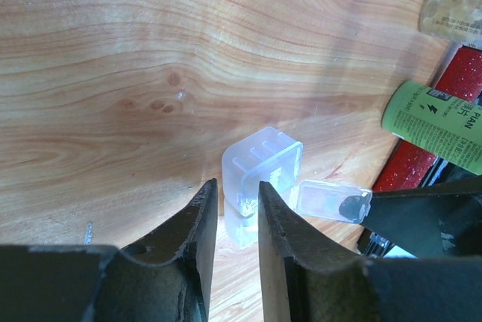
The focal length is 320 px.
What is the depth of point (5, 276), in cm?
3.3
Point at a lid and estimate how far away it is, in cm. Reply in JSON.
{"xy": [330, 200], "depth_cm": 18.3}
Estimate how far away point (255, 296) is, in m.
0.292
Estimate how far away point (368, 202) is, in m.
0.176
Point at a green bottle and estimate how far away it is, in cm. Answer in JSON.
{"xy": [472, 135], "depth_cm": 24.3}
